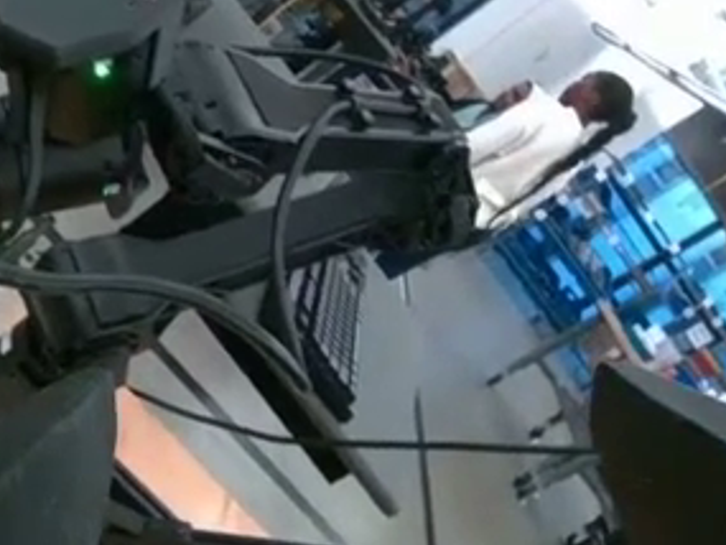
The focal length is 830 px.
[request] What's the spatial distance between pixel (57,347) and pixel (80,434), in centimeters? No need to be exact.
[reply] About 46 cm.
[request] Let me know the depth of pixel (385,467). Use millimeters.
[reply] About 950 mm.
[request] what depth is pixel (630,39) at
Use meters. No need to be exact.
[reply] About 4.83 m.
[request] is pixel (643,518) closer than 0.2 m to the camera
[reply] Yes.
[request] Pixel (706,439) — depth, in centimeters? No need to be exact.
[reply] About 9 cm.
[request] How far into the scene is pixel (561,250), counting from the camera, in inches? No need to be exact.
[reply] About 206 in.
